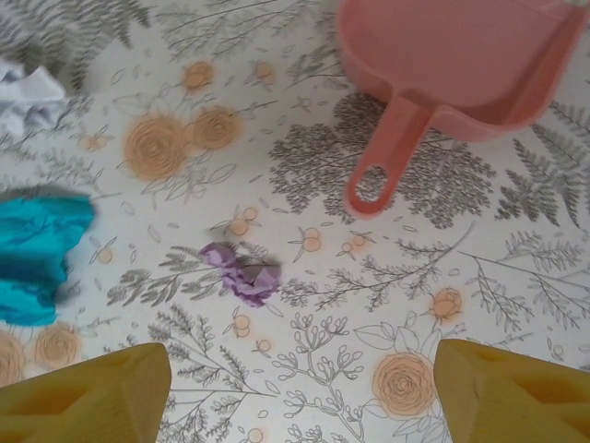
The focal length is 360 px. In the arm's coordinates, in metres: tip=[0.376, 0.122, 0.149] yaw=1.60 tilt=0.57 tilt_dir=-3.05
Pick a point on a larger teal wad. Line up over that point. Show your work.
Larger teal wad: at (37, 254)
Where the gripper would land: (308, 305)
Error right in the image ≈ -0.167 m
Error up in the image ≈ 0.034 m
Image right, in the arm's axes = (cos(yaw), sin(yaw)) = (cos(1.60), sin(1.60)) = (-0.029, 1.000)
Image up, in the arm's axes = (-sin(yaw), cos(yaw)) = (-1.000, -0.029)
Move = error right × image right + error up × image up = -0.167 × (-0.029, 1.000) + 0.034 × (-1.000, -0.029) = (-0.029, -0.168) m
Goal = tip + move = (0.376, 0.122) + (-0.029, -0.168) = (0.347, -0.046) m
Length of the move = √((-0.029)² + (-0.168)²) = 0.170 m
Lined up before moving (within 0.02 m)? 0.170 ≥ 0.02, so no
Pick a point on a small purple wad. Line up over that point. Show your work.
Small purple wad: at (244, 274)
Where the gripper would land: (308, 305)
Error right in the image ≈ -0.037 m
Error up in the image ≈ 0.020 m
Image right, in the arm's axes = (cos(yaw), sin(yaw)) = (cos(1.60), sin(1.60)) = (-0.029, 1.000)
Image up, in the arm's axes = (-sin(yaw), cos(yaw)) = (-1.000, -0.029)
Move = error right × image right + error up × image up = -0.037 × (-0.029, 1.000) + 0.020 × (-1.000, -0.029) = (-0.019, -0.038) m
Goal = tip + move = (0.376, 0.122) + (-0.019, -0.038) = (0.357, 0.084) m
Length of the move = √((-0.019)² + (-0.038)²) = 0.042 m
Lined up before moving (within 0.02 m)? 0.042 ≥ 0.02, so no
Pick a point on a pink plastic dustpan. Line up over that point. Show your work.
Pink plastic dustpan: at (461, 55)
Where the gripper would land: (308, 305)
Error right in the image ≈ 0.106 m
Error up in the image ≈ 0.161 m
Image right, in the arm's axes = (cos(yaw), sin(yaw)) = (cos(1.60), sin(1.60)) = (-0.029, 1.000)
Image up, in the arm's axes = (-sin(yaw), cos(yaw)) = (-1.000, -0.029)
Move = error right × image right + error up × image up = 0.106 × (-0.029, 1.000) + 0.161 × (-1.000, -0.029) = (-0.164, 0.101) m
Goal = tip + move = (0.376, 0.122) + (-0.164, 0.101) = (0.212, 0.223) m
Length of the move = √((-0.164)² + 0.101²) = 0.193 m
Lined up before moving (within 0.02 m)? 0.193 ≥ 0.02, so no
